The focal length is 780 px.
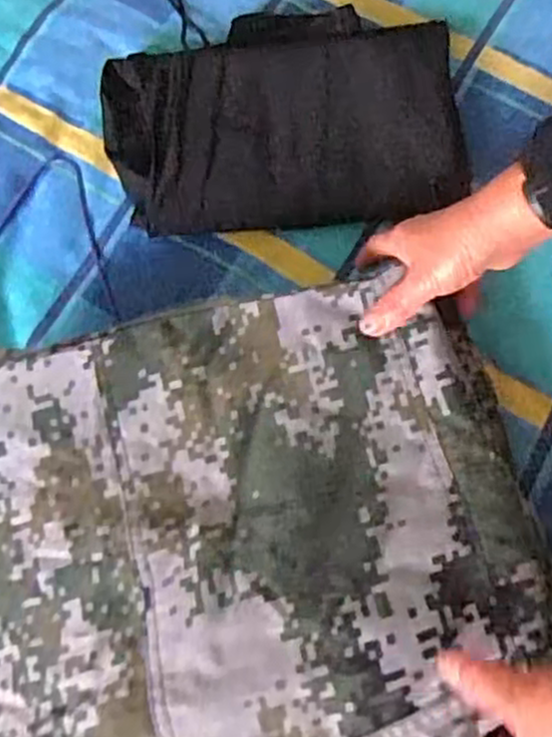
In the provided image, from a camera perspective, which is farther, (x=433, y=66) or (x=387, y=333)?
(x=433, y=66)

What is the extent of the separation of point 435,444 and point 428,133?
26.9 cm

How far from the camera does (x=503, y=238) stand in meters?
0.470

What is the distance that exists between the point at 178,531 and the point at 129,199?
10.70 inches

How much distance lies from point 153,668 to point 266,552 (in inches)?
3.35

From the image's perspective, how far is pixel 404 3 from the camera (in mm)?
659

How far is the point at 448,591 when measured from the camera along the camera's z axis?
1.634ft

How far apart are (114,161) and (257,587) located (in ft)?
1.160

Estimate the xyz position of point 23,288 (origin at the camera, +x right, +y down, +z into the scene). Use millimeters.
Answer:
(-204, -69, 645)

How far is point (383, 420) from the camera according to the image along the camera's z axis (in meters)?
0.530

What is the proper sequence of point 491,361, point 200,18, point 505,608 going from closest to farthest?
point 505,608
point 491,361
point 200,18

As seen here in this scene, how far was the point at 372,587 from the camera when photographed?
49.6 centimetres

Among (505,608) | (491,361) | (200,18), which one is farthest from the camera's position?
(200,18)

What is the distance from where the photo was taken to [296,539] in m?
0.503

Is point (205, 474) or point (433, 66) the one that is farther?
point (433, 66)

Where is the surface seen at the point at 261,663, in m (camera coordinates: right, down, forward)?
(-0.007, 0.155, 0.490)

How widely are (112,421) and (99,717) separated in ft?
0.520

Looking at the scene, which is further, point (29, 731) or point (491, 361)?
point (491, 361)

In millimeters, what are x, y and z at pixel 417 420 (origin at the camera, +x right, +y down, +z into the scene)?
(92, 29, 526)

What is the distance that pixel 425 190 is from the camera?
63.5 centimetres

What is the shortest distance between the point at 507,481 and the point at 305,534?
132mm

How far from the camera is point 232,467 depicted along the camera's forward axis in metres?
0.530

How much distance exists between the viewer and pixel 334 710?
0.489 meters
